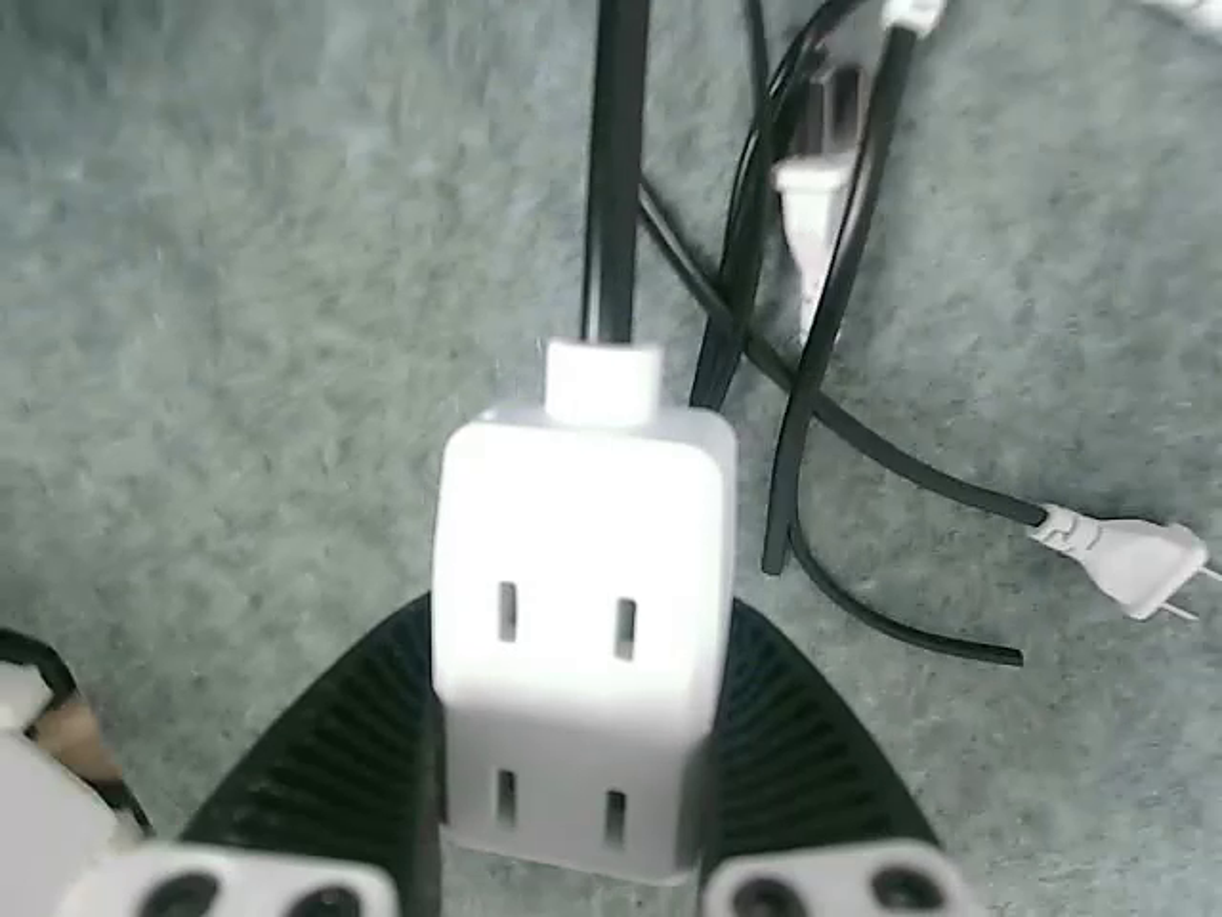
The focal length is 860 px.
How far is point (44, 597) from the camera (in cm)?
22.6
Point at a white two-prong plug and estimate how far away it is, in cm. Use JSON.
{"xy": [1127, 560], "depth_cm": 21.2}
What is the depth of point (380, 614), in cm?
22.9
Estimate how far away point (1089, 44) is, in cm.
16.9
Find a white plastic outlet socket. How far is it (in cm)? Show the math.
Position in the image: (583, 553)
Edges: (561, 865), (598, 347)
Size in the image = sqrt((598 - 561)**2 + (865 - 347)**2) = 519 px
Real size ~ 6.6 cm
Distance from the camera = focal length * real size / size in the image = 860 * 6.6 / 519 = 10.9 cm
